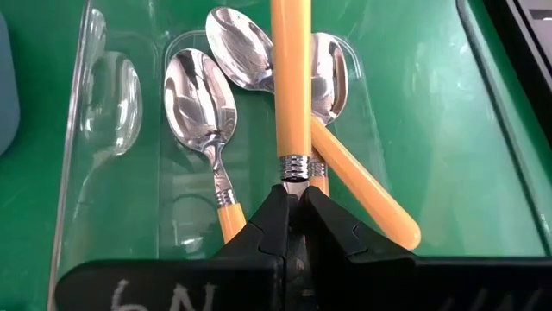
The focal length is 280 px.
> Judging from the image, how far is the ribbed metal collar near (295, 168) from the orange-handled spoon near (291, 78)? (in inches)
1.3 inches
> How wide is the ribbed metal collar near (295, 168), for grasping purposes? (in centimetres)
1.1 centimetres
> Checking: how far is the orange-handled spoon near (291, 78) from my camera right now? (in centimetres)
10.6 centimetres
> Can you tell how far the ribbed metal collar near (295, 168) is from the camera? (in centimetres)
10.3 centimetres
